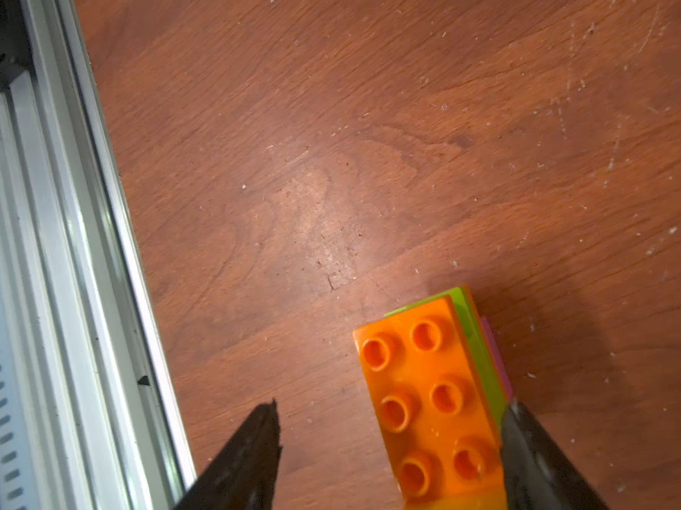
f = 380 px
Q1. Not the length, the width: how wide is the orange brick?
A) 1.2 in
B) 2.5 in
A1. A

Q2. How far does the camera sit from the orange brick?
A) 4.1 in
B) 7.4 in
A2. A

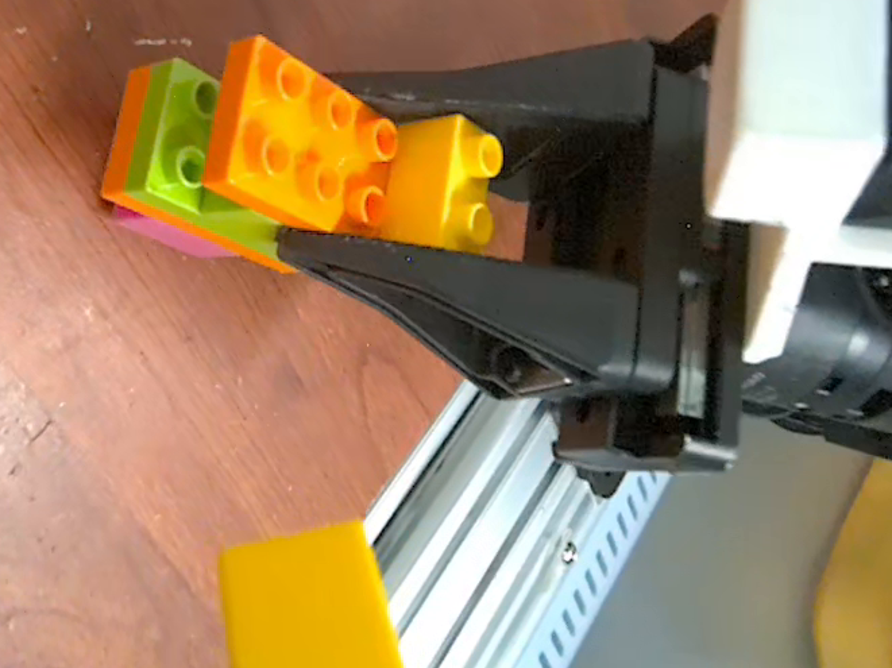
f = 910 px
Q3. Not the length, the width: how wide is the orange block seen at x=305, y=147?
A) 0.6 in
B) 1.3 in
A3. B

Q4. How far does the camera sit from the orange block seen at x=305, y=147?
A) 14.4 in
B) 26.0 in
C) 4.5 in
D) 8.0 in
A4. D

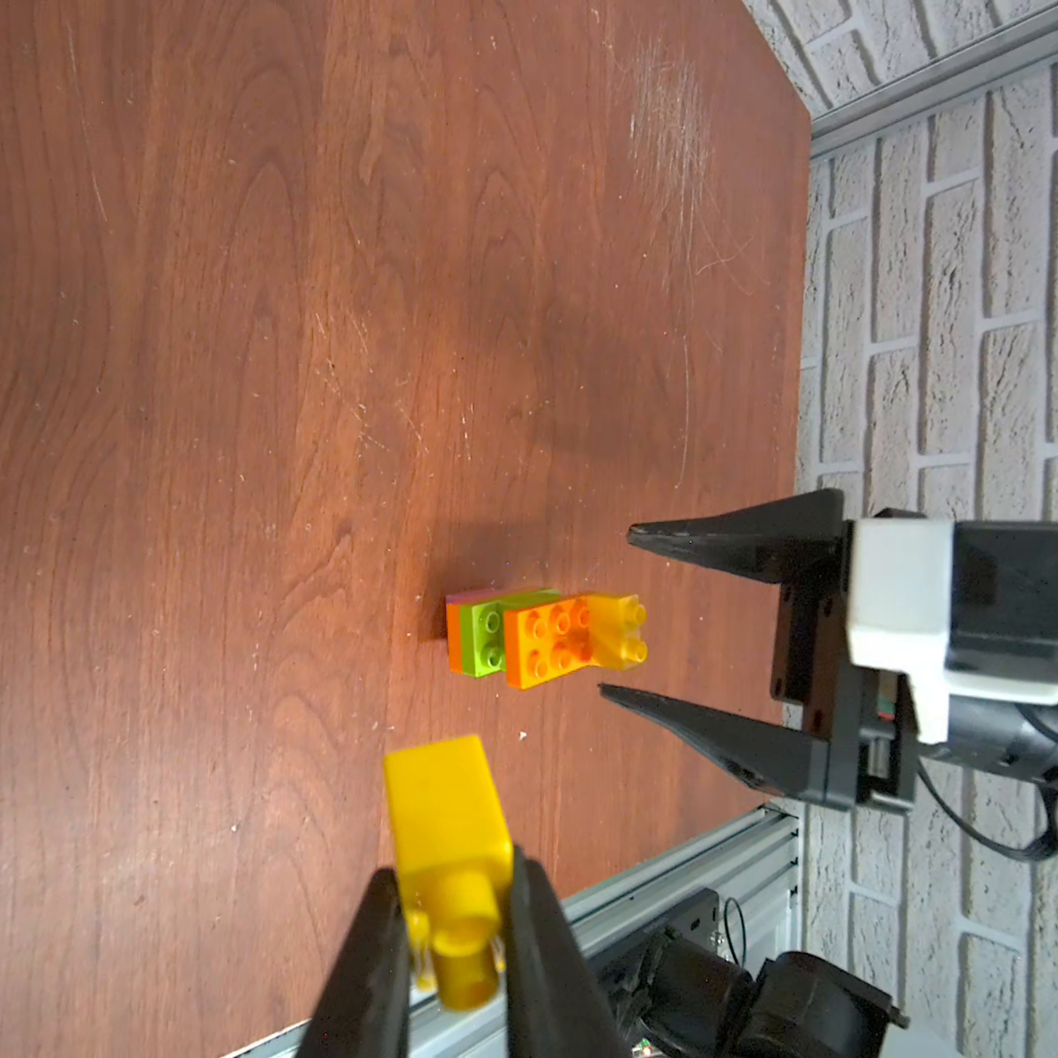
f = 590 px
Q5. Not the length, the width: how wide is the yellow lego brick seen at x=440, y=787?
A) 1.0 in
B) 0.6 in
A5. B

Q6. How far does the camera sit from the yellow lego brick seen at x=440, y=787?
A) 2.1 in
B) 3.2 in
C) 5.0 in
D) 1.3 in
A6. B

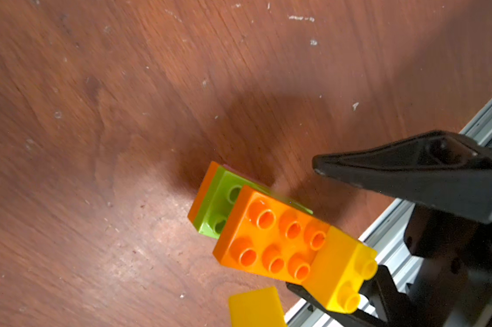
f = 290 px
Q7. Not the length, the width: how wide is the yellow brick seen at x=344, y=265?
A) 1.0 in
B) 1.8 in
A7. A

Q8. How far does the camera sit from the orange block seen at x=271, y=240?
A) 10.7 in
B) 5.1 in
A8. B

